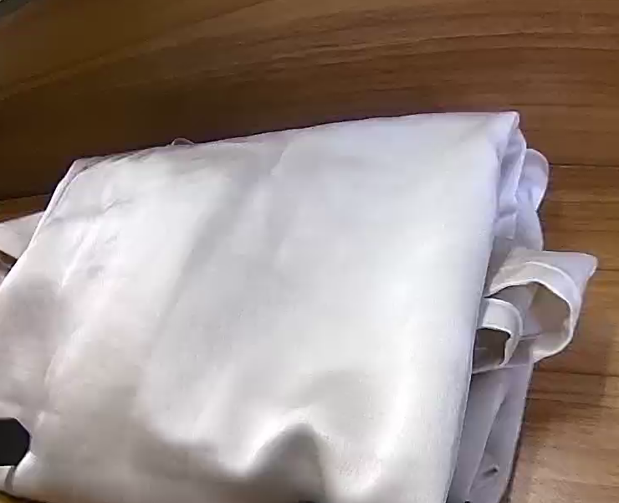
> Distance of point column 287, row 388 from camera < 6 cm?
no
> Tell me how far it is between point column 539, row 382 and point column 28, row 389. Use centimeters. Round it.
approx. 16 cm
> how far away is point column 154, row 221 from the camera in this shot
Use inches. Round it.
approx. 7 in
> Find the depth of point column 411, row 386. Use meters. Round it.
approx. 0.12 m
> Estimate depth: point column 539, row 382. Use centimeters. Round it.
approx. 18 cm
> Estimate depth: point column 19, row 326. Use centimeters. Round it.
approx. 20 cm
